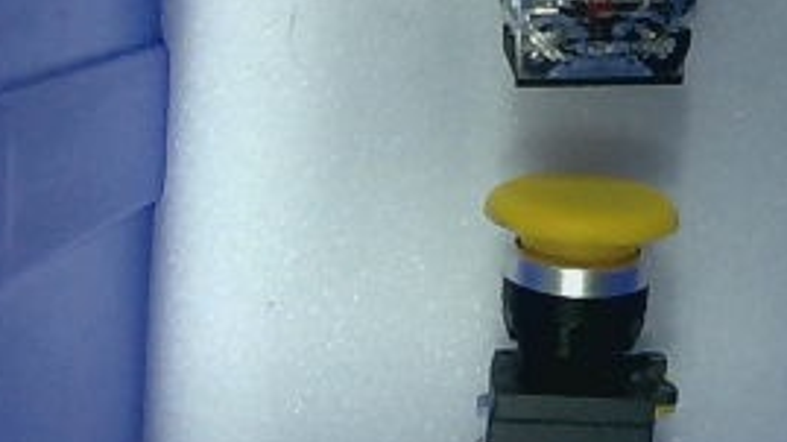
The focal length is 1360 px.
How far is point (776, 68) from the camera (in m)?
0.285
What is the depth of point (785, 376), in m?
0.294
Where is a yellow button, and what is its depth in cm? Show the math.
Position in the image: (583, 223)
Edge pixels: (489, 216), (676, 226)
Apparent span = √((676 − 489)² + (226 − 216)²) = 187 px
True span ≈ 3.6 cm
Distance from the camera = focal length × true span ÷ apparent span = 1360 × 3.6 ÷ 187 = 26.2 cm
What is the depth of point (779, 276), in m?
0.291
